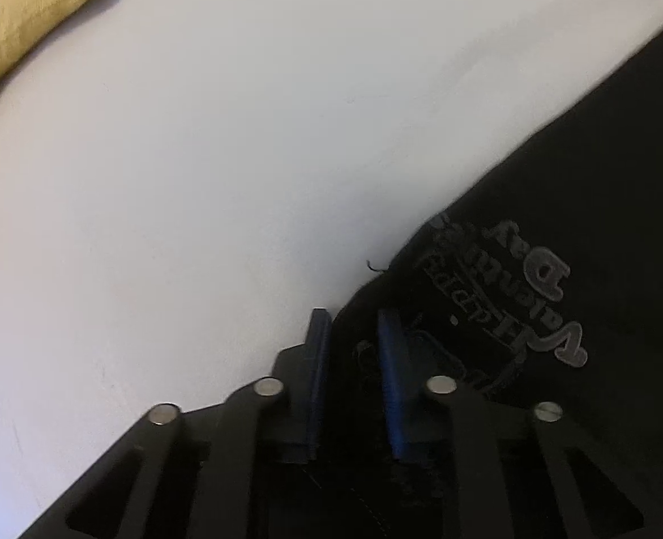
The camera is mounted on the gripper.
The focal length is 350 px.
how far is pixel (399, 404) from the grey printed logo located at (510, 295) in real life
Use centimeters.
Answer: Roughly 6.8cm
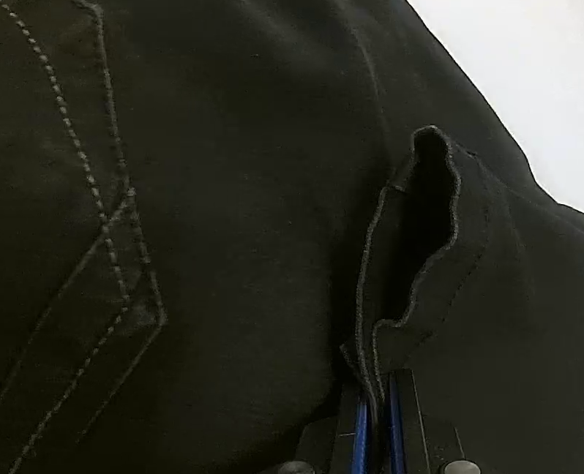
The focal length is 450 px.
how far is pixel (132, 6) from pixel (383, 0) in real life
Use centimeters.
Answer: Roughly 10.7cm
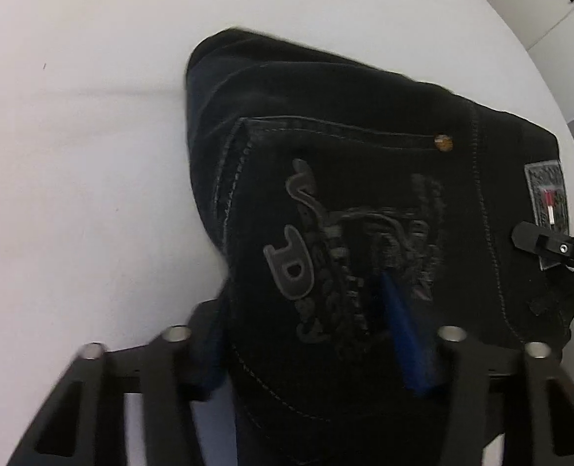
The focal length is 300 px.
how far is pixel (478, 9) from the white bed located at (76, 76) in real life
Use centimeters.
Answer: Roughly 60.9cm
